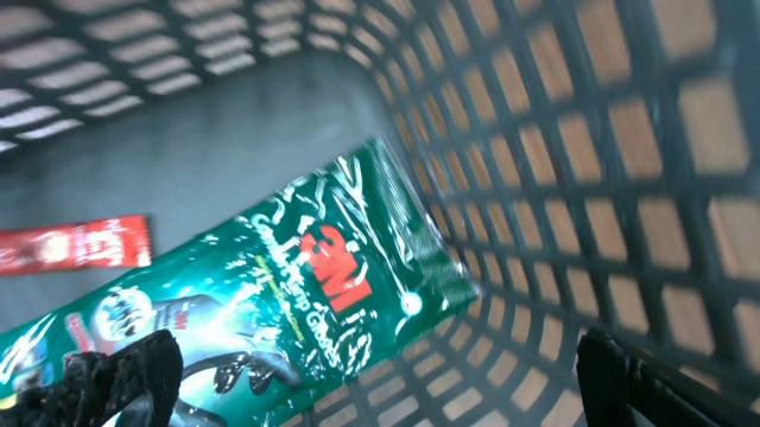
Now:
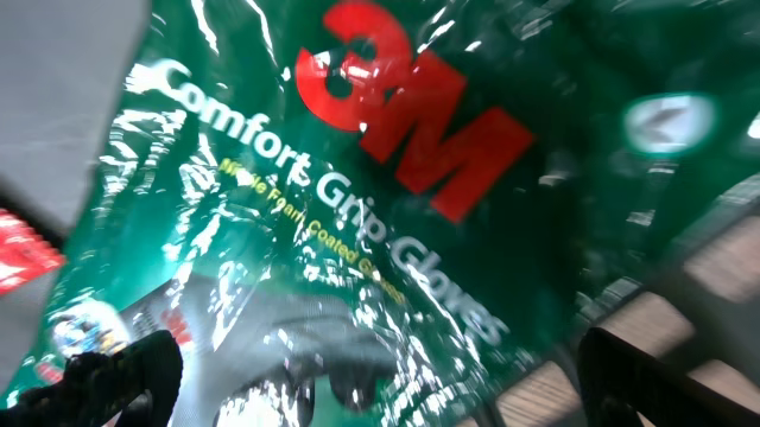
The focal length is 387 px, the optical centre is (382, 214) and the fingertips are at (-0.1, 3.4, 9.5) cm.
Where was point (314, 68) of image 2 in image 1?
[311, 240]
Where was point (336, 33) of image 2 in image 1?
[323, 234]
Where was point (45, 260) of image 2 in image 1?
[140, 261]
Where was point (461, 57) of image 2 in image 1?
[358, 258]
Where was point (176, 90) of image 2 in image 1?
[260, 223]
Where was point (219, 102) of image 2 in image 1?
[272, 235]
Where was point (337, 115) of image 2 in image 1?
[310, 258]
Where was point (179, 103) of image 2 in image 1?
[258, 228]
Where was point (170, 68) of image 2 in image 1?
[260, 218]
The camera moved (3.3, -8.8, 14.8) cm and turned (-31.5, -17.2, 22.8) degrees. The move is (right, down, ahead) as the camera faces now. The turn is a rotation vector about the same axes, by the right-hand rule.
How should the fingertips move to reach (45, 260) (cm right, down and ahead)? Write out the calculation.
In image 1: (140, 261)
Lens distortion: small
With the camera's turn undone = (140, 261) rotated by (31.5, 17.2, -22.8) degrees = (267, 114)
Shift in x = 267 - 45 = 222 px
Pixels from centre = 267 - 382 = -115 px
Depth = (focal length × move right - pixels from centre × move ahead) / shift = (387 × 3.3 - (-115) × 14.8) / 222 = (1277.1 - (-1702)) / 222 = 2979.1 / 222 = 13.4 cm
Right of the camera = (x - centre x) × depth / focal length = (45 - 382) × 13.4 / 387 = -11.7 cm
Down from the camera = (y - centre y) × depth / focal length = (260 - 214) × 13.4 / 387 = 1.6 cm
From the fingertips = (right, down, depth) - fingertips = (-11.7, 1.6, 13.4) - (-0.1, 3.4, 9.5) = (-11.6, -1.8, 3.9) cm
If I closed now, would that point be between the fingertips? no
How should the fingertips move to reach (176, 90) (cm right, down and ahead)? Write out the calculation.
In image 1: (260, 223)
Lens distortion: small
With the camera's turn undone = (260, 223) rotated by (31.5, 17.2, -22.8) degrees = (341, 29)
Shift in x = 341 - 176 = 165 px
Pixels from centre = 341 - 382 = -41 px
Depth = (focal length × move right - pixels from centre × move ahead) / shift = (387 × 3.3 - (-41) × 14.8) / 165 = (1277.1 - (-606.8)) / 165 = 1883.9 / 165 = 11.4 cm
Right of the camera = (x - centre x) × depth / focal length = (176 - 382) × 11.4 / 387 = -6.1 cm
Down from the camera = (y - centre y) × depth / focal length = (90 - 214) × 11.4 / 387 = -3.7 cm
From the fingertips = (right, down, depth) - fingertips = (-6.1, -3.7, 11.4) - (-0.1, 3.4, 9.5) = (-6.0, -7.1, 1.9) cm
If I closed now, would that point be between the fingertips? no
